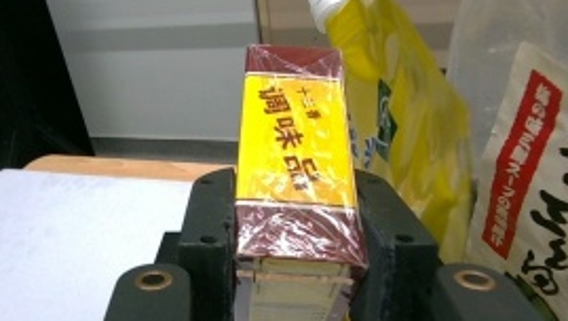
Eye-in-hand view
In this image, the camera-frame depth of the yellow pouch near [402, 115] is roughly 0.142 meters.
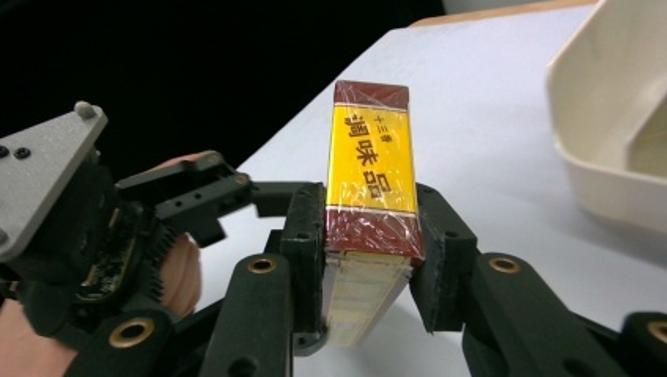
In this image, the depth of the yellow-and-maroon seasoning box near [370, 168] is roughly 0.091 meters.
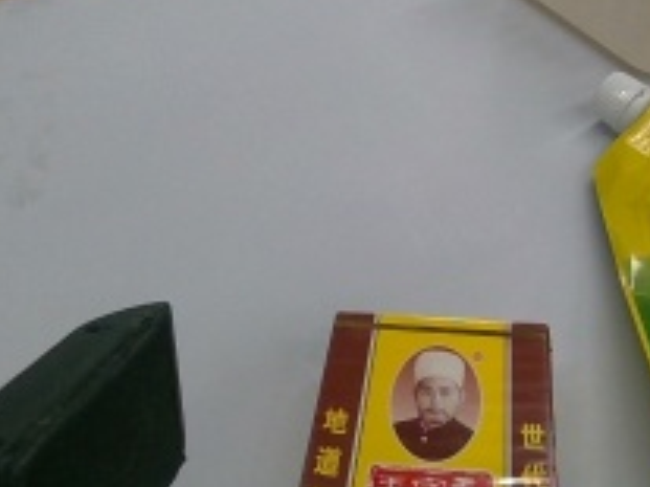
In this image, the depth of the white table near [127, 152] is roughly 0.290 meters.
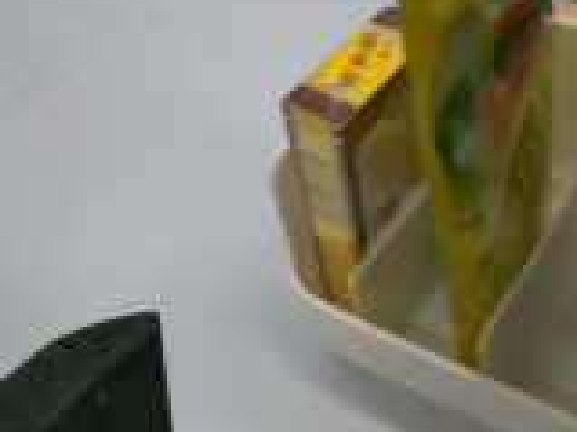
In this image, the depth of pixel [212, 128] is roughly 0.449 meters.
